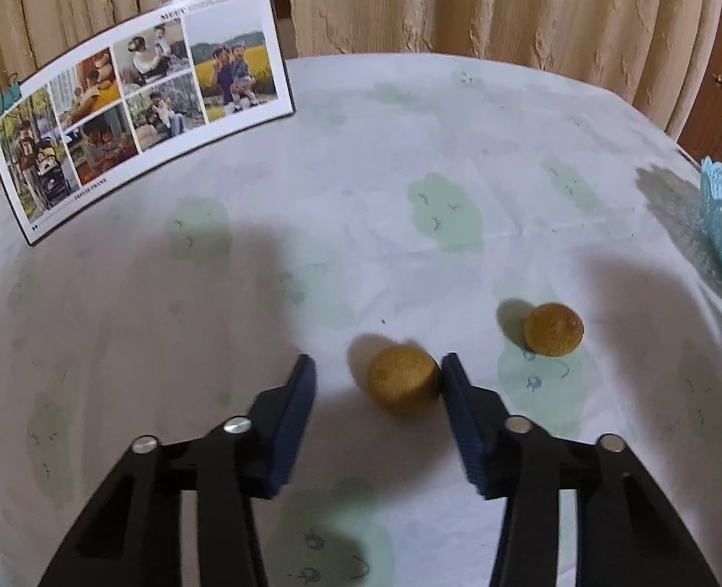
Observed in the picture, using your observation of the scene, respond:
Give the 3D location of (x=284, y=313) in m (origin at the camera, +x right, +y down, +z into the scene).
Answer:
(-0.035, 0.009, 0.149)

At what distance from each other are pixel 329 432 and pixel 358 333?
0.045 meters

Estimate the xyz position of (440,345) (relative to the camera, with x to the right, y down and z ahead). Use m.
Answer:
(0.034, 0.023, 0.138)

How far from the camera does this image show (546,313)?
125mm

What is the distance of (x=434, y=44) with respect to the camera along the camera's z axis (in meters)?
0.526

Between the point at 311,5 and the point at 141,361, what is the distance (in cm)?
58.8

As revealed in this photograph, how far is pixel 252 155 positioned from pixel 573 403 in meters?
0.262

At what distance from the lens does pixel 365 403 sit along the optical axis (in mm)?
125

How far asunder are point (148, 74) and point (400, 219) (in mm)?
241

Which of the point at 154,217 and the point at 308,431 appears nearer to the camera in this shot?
the point at 308,431

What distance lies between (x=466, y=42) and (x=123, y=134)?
1.891 ft

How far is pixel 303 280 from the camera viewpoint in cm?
16.0

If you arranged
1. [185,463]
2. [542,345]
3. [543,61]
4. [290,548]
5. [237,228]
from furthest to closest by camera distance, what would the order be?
[543,61], [237,228], [542,345], [290,548], [185,463]

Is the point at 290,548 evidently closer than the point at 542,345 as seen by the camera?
Yes

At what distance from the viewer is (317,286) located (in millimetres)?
157

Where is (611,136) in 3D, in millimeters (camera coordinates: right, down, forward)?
(296, -184, 274)

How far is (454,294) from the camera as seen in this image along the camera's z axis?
6.06 inches

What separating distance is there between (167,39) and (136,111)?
0.065 m

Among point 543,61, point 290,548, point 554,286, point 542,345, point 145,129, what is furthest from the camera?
point 543,61

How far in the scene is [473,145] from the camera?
23.4 cm

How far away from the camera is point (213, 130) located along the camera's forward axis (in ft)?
0.786

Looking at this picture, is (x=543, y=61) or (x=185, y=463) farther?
(x=543, y=61)

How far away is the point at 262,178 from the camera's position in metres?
0.210
